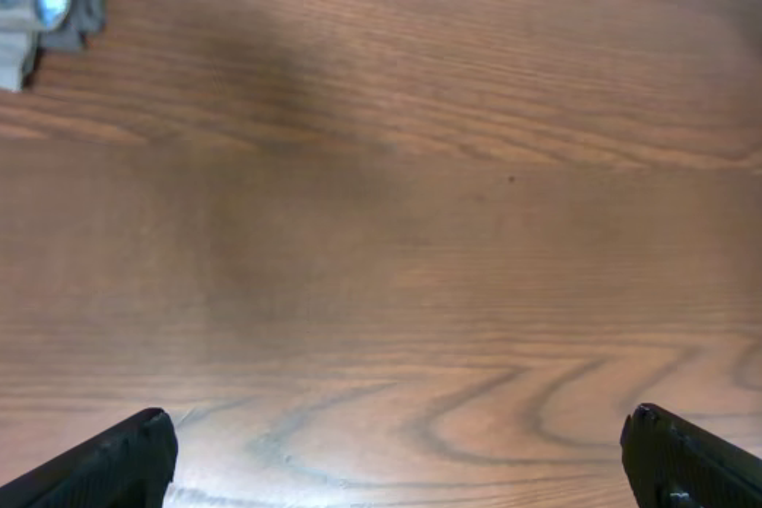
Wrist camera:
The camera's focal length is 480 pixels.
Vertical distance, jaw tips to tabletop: 26.1cm
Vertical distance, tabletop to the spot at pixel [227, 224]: 0.0cm
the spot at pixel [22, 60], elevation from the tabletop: 1.9cm
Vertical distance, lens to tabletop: 35.6cm
